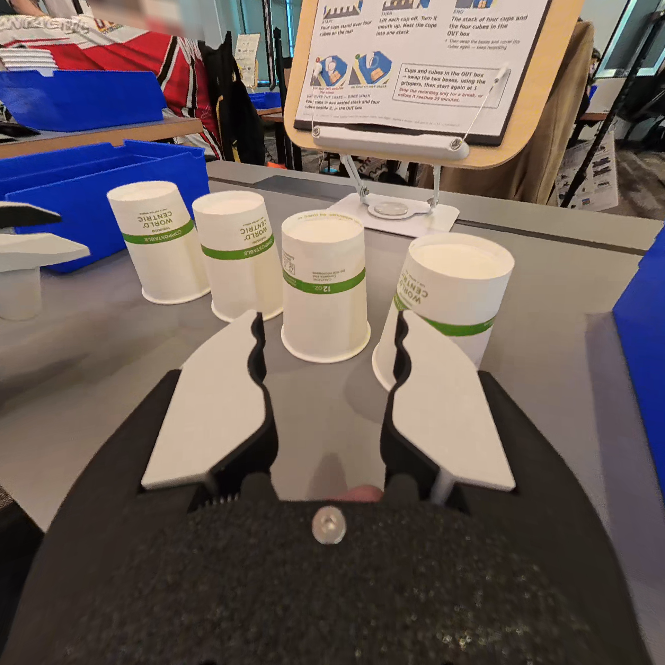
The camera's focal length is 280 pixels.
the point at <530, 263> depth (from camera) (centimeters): 38.5
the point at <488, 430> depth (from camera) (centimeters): 7.1
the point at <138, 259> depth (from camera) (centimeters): 29.2
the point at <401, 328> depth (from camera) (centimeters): 12.0
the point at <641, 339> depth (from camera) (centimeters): 23.5
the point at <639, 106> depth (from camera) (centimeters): 388.8
